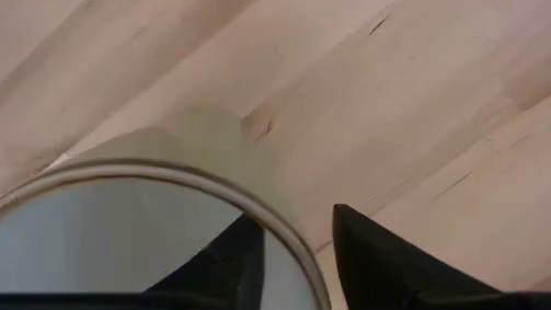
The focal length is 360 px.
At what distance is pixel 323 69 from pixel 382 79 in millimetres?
32

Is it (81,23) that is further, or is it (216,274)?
(81,23)

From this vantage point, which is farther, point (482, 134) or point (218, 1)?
point (482, 134)

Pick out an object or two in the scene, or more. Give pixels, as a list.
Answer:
- pale mug (141, 243)

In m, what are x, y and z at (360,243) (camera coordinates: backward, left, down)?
(-0.082, -0.019, 0.020)

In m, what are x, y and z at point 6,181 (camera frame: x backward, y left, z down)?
(-0.195, 0.150, 0.015)

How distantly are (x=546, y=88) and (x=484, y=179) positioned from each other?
0.058 metres

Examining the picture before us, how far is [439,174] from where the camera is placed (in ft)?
0.680

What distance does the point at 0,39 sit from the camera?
0.565ft

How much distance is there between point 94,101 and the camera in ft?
0.604

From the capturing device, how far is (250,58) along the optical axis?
182mm

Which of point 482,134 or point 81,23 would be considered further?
point 482,134

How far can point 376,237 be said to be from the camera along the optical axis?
8.2cm

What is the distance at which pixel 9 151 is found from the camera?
19.0cm

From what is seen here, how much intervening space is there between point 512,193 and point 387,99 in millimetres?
99

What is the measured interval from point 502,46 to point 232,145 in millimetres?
150

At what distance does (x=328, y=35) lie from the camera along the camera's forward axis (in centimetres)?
18.0

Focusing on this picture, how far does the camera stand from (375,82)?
0.189 m
